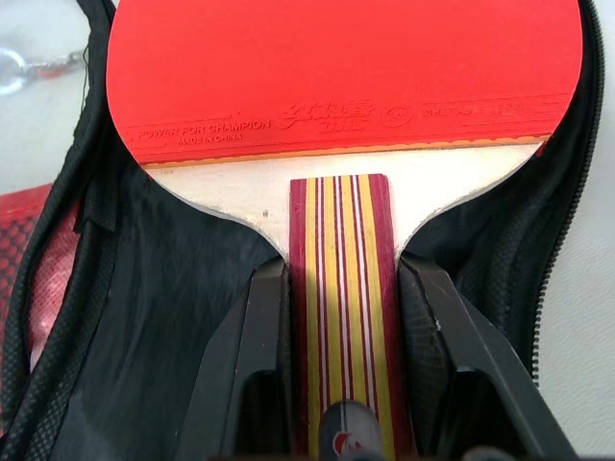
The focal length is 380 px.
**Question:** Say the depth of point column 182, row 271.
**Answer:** 12.4cm.

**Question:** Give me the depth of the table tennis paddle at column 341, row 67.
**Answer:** 11.1cm.

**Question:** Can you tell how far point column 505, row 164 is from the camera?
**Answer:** 10.1cm.

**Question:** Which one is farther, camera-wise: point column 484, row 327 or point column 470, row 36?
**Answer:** Point column 470, row 36.

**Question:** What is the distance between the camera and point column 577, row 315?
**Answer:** 10.7cm.

